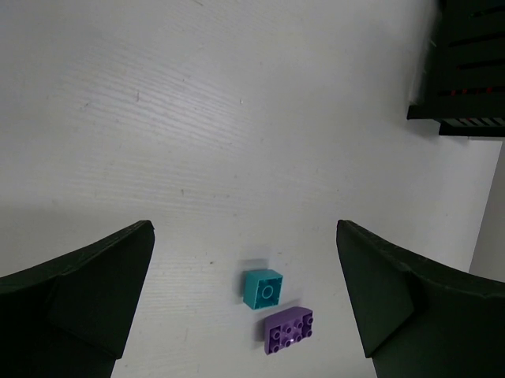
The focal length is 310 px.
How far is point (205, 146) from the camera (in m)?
0.260
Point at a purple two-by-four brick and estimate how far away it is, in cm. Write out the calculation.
Position in the image: (286, 327)
Edges: (281, 312), (293, 343)
Size in the image = √((293 − 281)² + (343 − 312)²) = 33 px
True size ≈ 3.6 cm
Depth = focal length × true size ÷ size in the image = 310 × 3.6 ÷ 33 = 33.8 cm
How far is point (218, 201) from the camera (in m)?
0.276
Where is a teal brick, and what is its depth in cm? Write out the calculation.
Position in the image: (263, 283)
Edges: (260, 308), (264, 269)
Size in the image = √((264 − 260)² + (308 − 269)²) = 39 px
True size ≈ 3.7 cm
Depth = focal length × true size ÷ size in the image = 310 × 3.7 ÷ 39 = 29.4 cm
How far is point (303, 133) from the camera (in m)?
0.319
